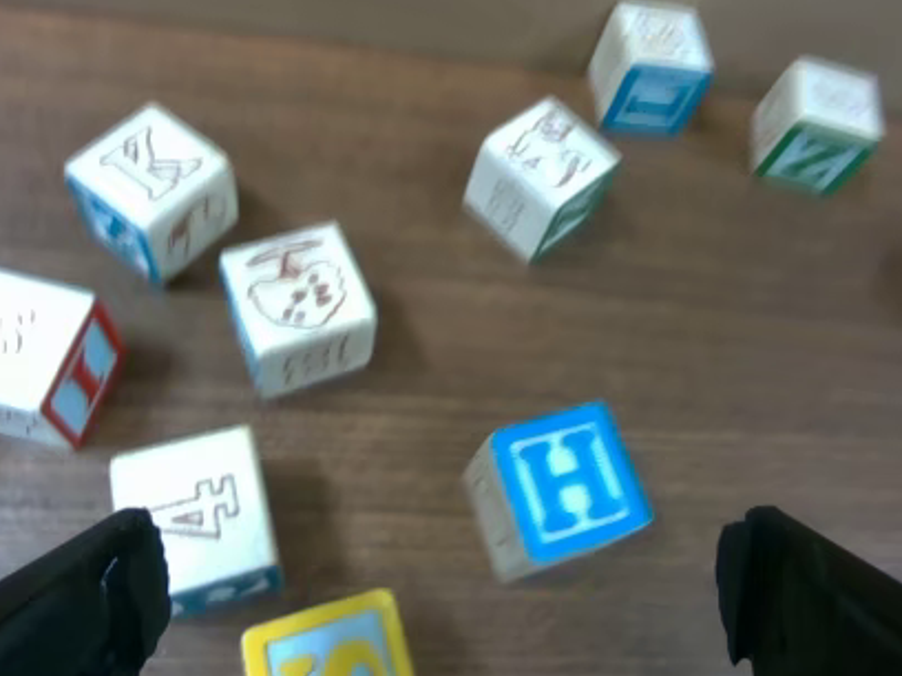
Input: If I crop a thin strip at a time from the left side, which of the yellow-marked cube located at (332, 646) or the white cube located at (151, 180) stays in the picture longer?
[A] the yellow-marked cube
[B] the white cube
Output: [A] the yellow-marked cube
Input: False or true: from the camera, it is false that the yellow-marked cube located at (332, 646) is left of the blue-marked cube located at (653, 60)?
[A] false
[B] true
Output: [A] false
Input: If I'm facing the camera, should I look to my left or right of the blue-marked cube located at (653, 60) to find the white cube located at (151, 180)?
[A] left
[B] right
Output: [B] right
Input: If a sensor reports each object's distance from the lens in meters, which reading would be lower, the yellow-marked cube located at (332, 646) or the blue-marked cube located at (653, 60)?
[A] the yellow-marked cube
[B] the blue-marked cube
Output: [A] the yellow-marked cube
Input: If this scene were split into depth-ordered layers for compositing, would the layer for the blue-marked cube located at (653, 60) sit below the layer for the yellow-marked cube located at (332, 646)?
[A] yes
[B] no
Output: [A] yes
